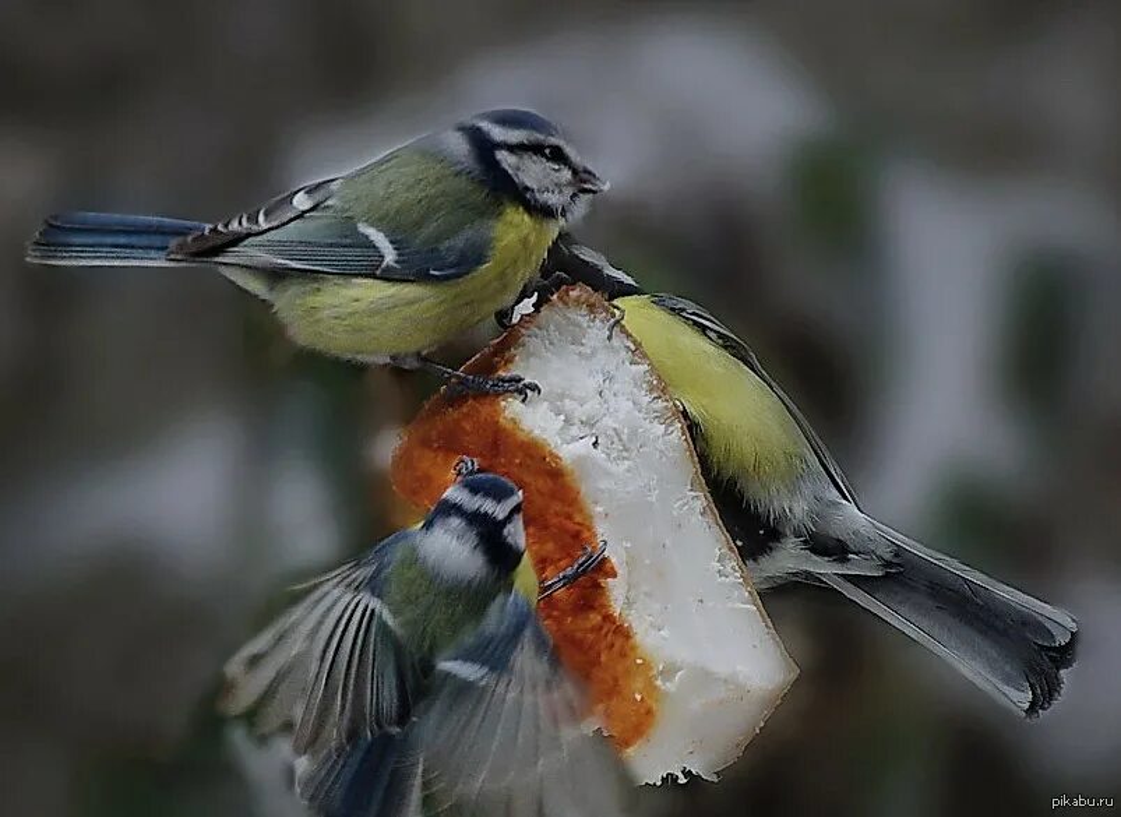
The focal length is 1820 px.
Query: Can u tell how long the blue tit clinging to food at (374, 239) is
[A] 0.495m
[B] 0.237m
[C] 1.036m
[D] 0.113m
Result: [D] 0.113m
Query: The blue tit clinging to food at (374, 239) is how far from the camera?
[A] 0.623m
[B] 0.352m
Result: [B] 0.352m
